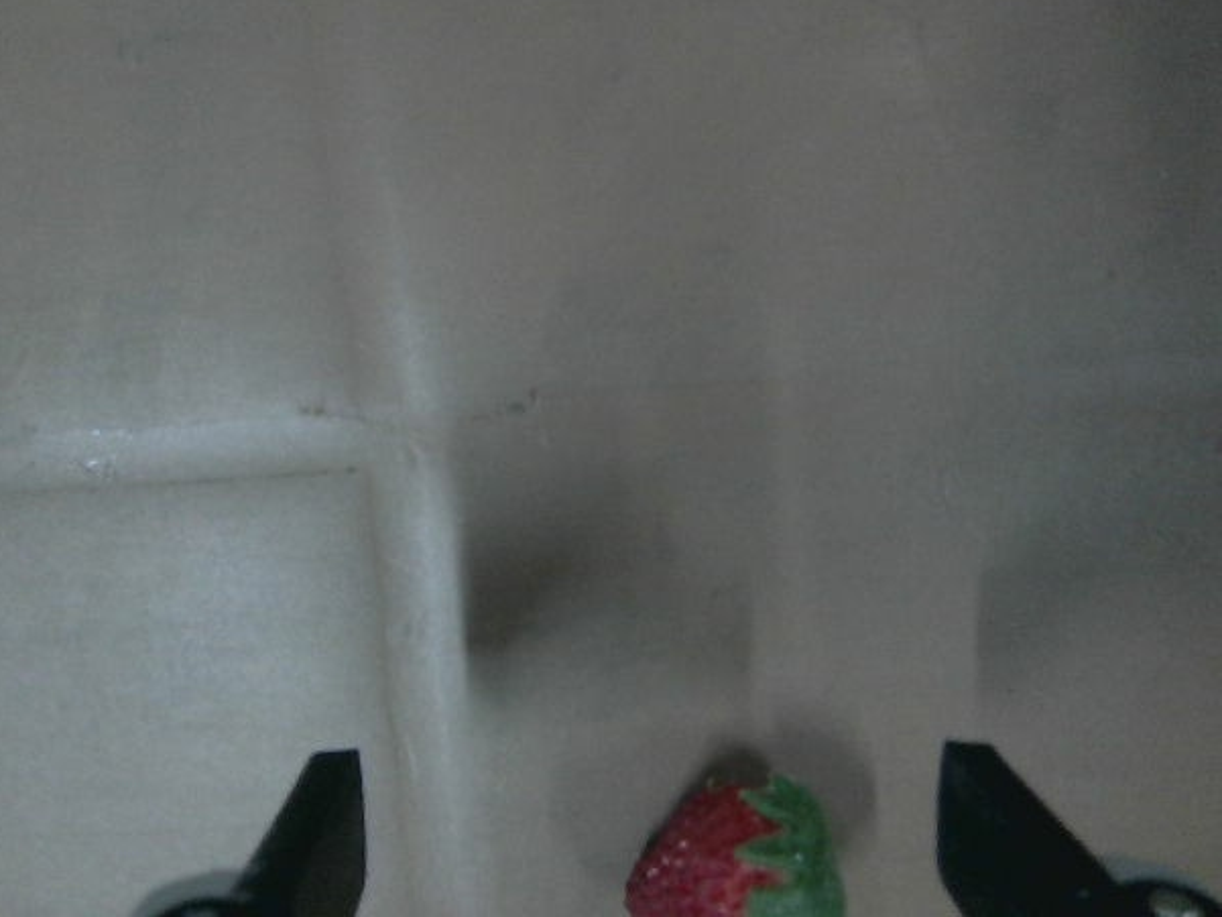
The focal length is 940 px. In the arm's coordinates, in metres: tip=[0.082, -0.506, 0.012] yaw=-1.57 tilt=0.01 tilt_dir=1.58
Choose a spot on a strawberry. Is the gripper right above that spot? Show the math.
Strawberry: at (741, 850)
Where the gripper would land: (642, 739)
Offset right in the picture ~ 0.015 m
Offset up in the picture ~ -0.010 m
Picture right, in the arm's axes = (cos(yaw), sin(yaw)) = (cos(-1.57), sin(-1.57)) = (0.001, -1.000)
Picture up, in the arm's axes = (-sin(yaw), cos(yaw)) = (1.000, 0.001)
Move = offset right * picture right + offset up * picture up = 0.015 * (0.001, -1.000) + (-0.010) * (1.000, 0.001) = (-0.010, -0.015) m
Target = tip + move = (0.082, -0.506) + (-0.010, -0.015) = (0.072, -0.521) m
Length of the move = sqrt((-0.010)**2 + (-0.015)**2) = 0.018 m
Lined up (within 0.02 m)? 0.018 < 0.02, so yes
